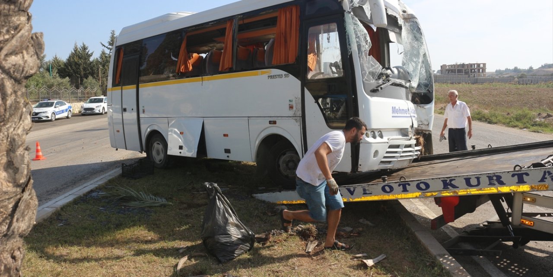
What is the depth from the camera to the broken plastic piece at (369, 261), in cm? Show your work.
Edges: (357, 260), (385, 254)
Actual span across the view ≈ 32.0 cm
Span in the image = √((385 − 357)² + (260 − 254)²) = 29 px
Focal length ≈ 440 px
Distance = focal length × actual span ÷ span in the image = 440 × 32.0 ÷ 29 = 485.5 cm
